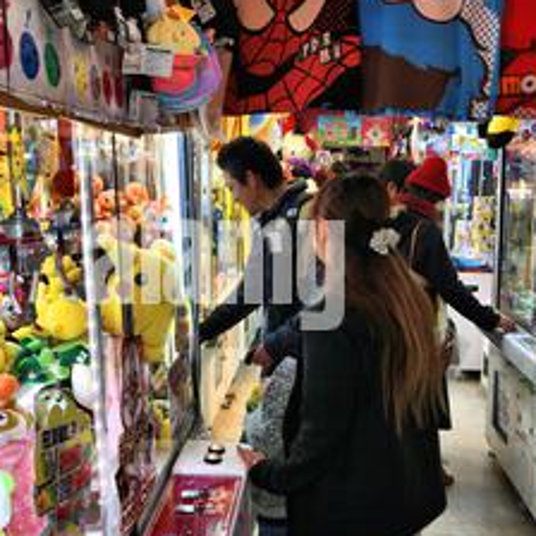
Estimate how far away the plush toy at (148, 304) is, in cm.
224.4
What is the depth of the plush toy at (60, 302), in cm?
178.8
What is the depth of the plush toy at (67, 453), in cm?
164.3
